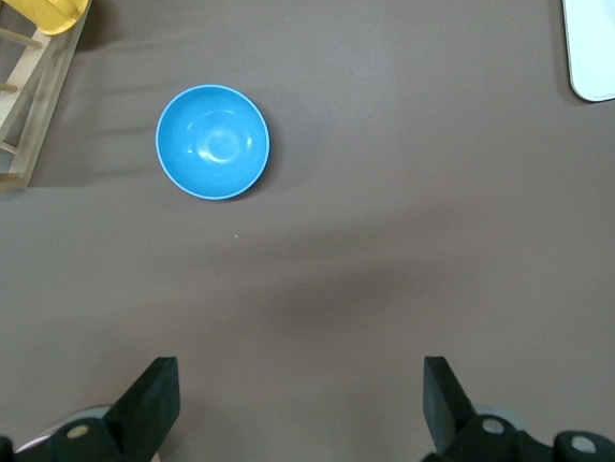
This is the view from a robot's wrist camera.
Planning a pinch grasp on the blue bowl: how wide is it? about 132mm
